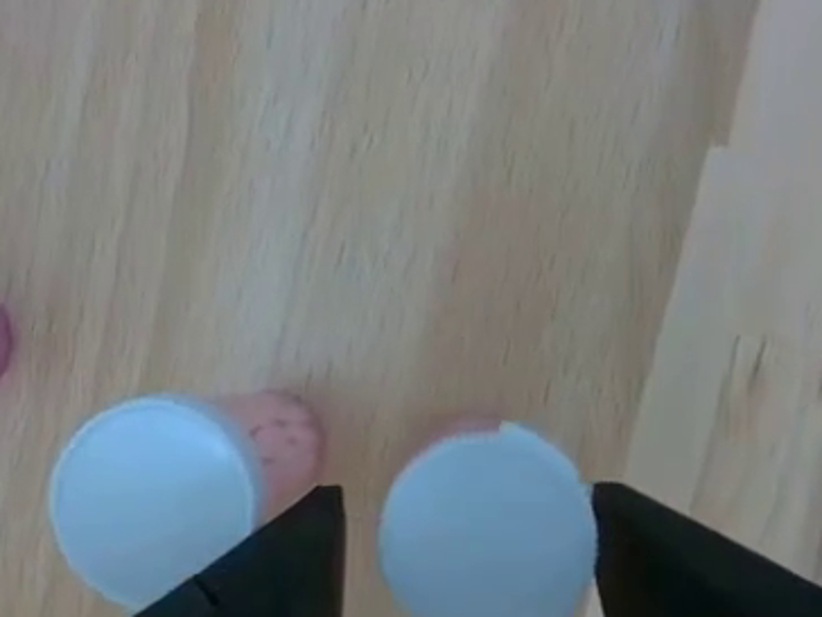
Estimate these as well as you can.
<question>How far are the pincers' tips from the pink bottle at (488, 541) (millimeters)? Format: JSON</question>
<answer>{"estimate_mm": 23}</answer>
